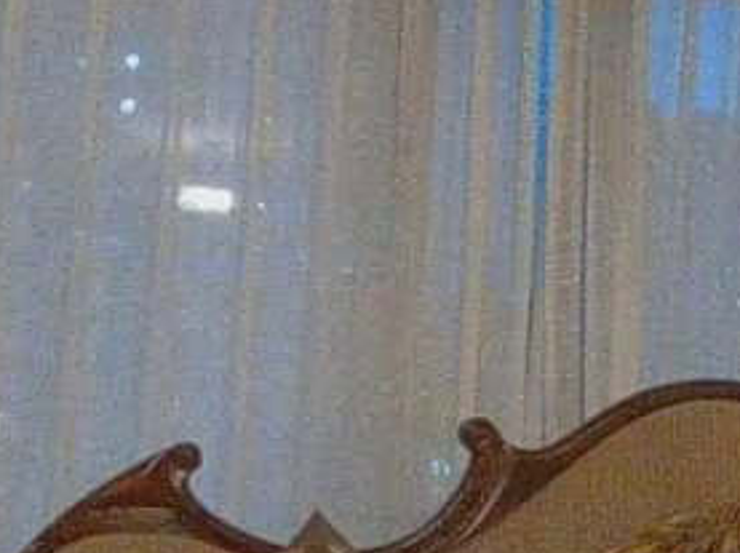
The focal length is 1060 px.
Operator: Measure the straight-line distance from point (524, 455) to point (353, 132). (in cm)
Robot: 101.5 cm
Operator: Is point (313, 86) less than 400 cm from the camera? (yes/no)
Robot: Yes
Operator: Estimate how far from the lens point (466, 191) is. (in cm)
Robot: 273.3 cm
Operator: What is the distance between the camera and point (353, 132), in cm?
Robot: 269.3 cm
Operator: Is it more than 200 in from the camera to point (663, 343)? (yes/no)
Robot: No
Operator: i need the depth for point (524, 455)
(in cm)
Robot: 206.3 cm
